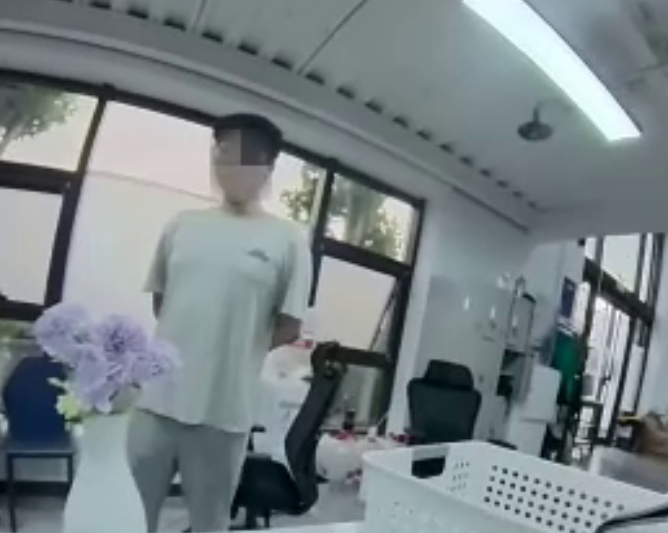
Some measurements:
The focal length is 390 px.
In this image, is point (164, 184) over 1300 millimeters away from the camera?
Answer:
Yes
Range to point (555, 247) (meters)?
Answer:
~4.133 meters
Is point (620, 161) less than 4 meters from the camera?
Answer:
Yes
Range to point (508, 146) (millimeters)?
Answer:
~2962 millimeters
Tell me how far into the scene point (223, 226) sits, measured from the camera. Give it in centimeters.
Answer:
~117.7 centimeters
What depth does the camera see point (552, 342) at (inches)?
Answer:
~132.7 inches
